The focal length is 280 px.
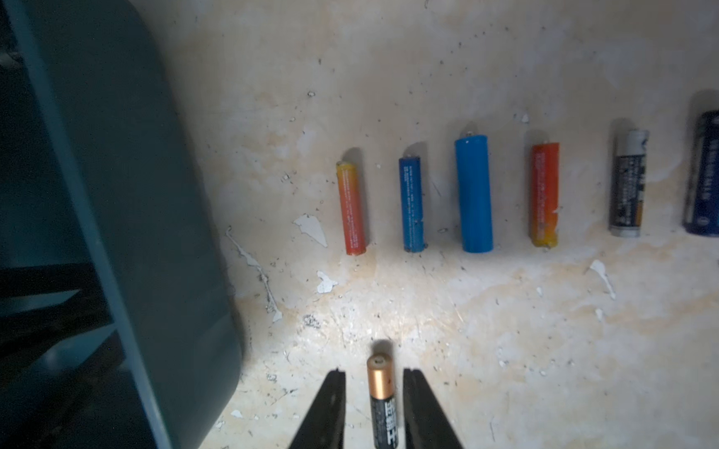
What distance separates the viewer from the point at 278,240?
0.497 feet

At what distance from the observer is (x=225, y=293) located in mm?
155

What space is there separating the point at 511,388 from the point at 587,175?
10.6 centimetres

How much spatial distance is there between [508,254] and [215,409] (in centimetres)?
15.6

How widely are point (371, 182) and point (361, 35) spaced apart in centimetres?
6.3

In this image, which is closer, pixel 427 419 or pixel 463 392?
pixel 427 419

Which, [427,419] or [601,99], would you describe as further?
[601,99]

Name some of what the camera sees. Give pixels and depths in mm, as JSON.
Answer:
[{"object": "copper-ended battery", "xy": [383, 409], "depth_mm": 144}]

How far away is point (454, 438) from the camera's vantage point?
64mm

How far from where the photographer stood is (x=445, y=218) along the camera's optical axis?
0.451 ft

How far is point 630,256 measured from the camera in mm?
128

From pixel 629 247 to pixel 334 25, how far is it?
0.167m

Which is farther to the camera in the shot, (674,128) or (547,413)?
(547,413)

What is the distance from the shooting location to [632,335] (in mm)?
134

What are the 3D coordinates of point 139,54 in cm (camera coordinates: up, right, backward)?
(7.1, -9.9, -12.6)

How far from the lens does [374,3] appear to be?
0.127m

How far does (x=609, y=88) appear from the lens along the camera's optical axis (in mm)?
119

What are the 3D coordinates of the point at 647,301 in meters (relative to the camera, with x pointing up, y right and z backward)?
(-0.034, 0.136, -0.131)
